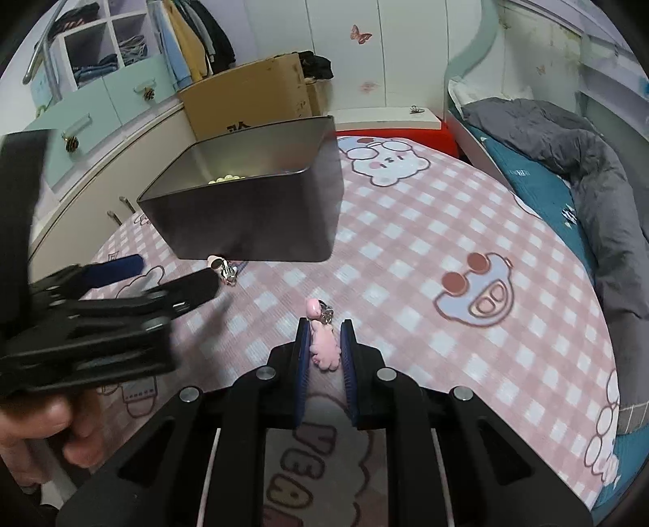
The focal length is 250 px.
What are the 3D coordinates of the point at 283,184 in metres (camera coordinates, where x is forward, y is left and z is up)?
(0.123, 0.021, 0.041)

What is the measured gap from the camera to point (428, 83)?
111.4 centimetres

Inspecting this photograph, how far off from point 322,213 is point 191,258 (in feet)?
0.414

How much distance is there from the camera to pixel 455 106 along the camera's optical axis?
3.489 feet

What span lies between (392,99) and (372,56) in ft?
1.008

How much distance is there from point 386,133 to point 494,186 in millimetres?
1125

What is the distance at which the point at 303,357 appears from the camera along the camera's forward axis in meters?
0.090

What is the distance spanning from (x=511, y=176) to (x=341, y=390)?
0.928m

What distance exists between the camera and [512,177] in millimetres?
654

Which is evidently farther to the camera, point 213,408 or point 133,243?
point 133,243

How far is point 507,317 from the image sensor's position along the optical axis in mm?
117

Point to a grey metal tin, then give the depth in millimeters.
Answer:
(252, 219), 147 millimeters

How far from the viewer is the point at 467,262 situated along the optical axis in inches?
5.76

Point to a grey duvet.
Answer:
(588, 170)

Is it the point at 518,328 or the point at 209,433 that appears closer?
the point at 209,433

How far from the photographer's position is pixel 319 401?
0.111m

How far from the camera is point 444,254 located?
15.3 cm

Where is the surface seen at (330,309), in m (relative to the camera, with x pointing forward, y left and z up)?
(0.140, -0.004, -0.026)

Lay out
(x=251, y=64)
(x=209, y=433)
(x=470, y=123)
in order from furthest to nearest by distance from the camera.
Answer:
(x=470, y=123), (x=251, y=64), (x=209, y=433)
